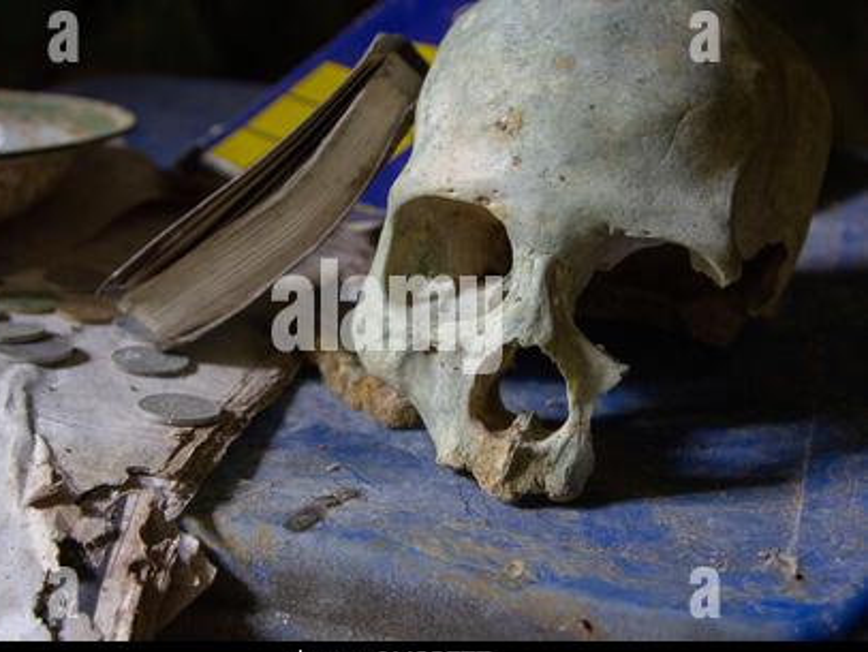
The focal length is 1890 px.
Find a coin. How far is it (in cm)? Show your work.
Location: (180, 411)
Edge pixels: (140, 405), (219, 415)
Size in pixels = sqrt((219 - 140)^2 + (415 - 405)^2) = 80 px
Actual size: about 2.5 cm
Depth = focal length * actual size / size in pixels = 1890 * 2.5 / 80 = 59.1 cm
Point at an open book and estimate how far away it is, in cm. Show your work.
Location: (274, 204)
Edge pixels: (146, 328), (424, 63)
Size in pixels = sqrt((424 - 146)^2 + (328 - 63)^2) = 384 px
Actual size: about 13.0 cm
Depth = focal length * actual size / size in pixels = 1890 * 13.0 / 384 = 64.0 cm
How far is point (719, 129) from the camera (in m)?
0.55
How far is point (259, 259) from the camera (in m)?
0.64
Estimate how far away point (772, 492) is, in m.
0.57
